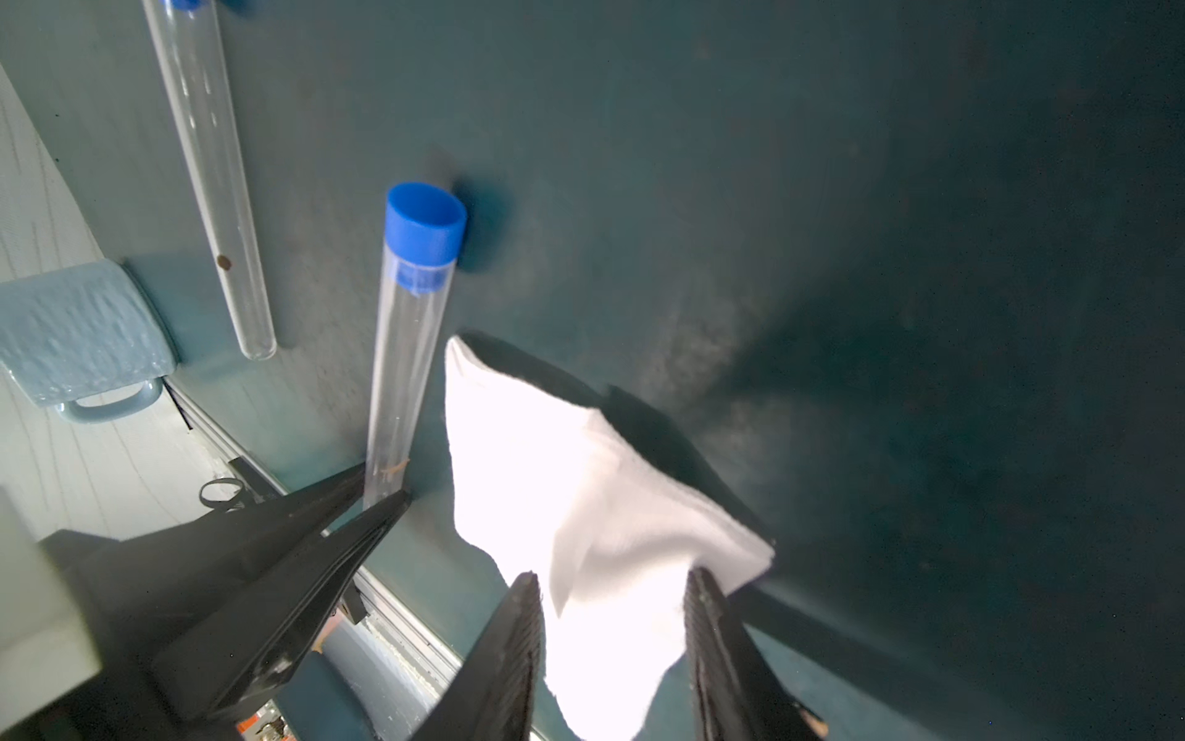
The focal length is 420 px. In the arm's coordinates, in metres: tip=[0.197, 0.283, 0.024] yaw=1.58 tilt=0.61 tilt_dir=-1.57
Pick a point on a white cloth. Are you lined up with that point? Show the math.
White cloth: at (546, 462)
Going straight down, the gripper lands at: (629, 567)
Error right in the picture ~ -0.027 m
Error up in the picture ~ 0.017 m
Picture right, in the arm's axes = (cos(yaw), sin(yaw)) = (cos(1.58), sin(1.58)) = (-0.009, 1.000)
Picture up, in the arm's axes = (-sin(yaw), cos(yaw)) = (-1.000, -0.009)
Move = error right * picture right + error up * picture up = -0.027 * (-0.009, 1.000) + 0.017 * (-1.000, -0.009) = (-0.017, -0.027) m
Target = tip + move = (0.197, 0.283) + (-0.017, -0.027) = (0.180, 0.256) m
Distance to move = sqrt((-0.017)**2 + (-0.027)**2) = 0.032 m
Lined up (within 0.02 m)? 0.032 >= 0.02, so no
